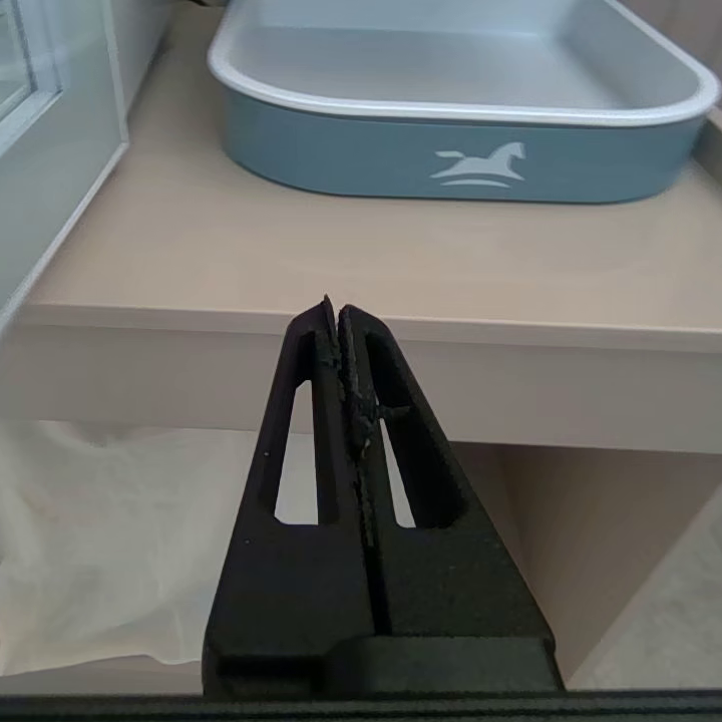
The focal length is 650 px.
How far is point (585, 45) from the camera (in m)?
0.60
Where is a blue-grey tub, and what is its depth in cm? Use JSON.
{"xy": [393, 71], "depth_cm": 57.6}
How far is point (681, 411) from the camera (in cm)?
37.6
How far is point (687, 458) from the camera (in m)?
0.47
